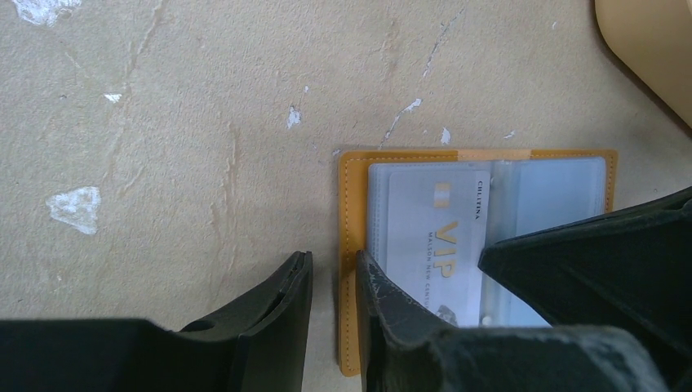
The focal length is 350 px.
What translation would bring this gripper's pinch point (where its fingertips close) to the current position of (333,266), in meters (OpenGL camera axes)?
(0.000, -0.005, -0.009)

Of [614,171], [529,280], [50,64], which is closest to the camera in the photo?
[50,64]

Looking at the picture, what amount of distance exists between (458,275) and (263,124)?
4.37 inches

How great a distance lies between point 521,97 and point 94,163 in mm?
188

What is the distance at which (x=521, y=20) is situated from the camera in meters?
0.167

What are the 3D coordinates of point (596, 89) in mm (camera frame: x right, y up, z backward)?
(132, 59, -187)

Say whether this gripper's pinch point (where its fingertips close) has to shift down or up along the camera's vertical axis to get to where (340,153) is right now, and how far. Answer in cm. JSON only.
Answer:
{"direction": "up", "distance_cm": 4.4}

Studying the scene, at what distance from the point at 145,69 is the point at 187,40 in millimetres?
18

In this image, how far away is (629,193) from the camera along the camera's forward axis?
0.207m

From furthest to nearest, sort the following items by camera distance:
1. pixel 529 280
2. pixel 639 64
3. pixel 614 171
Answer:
pixel 614 171
pixel 639 64
pixel 529 280

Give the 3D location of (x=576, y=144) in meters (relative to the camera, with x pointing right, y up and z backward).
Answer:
(0.122, 0.030, -0.189)

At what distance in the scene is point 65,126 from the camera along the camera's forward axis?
120 mm

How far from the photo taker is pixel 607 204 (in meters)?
0.197

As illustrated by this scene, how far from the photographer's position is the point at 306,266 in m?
0.122

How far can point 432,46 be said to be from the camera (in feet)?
0.511

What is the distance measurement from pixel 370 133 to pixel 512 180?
0.074 m

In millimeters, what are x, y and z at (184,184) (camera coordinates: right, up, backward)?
(-64, 6, -134)

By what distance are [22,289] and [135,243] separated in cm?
3.9

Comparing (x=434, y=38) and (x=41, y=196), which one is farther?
(x=434, y=38)

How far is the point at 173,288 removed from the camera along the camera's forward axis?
13.8 cm

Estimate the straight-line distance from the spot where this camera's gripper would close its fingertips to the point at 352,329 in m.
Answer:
0.037

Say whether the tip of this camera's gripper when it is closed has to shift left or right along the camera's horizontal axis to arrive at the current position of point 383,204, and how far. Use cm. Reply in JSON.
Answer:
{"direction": "right", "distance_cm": 2.1}

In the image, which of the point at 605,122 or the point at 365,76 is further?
the point at 605,122

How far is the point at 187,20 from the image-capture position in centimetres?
12.6

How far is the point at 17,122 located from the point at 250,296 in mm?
102

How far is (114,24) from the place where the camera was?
0.392 ft

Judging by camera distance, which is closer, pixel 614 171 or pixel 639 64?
pixel 639 64
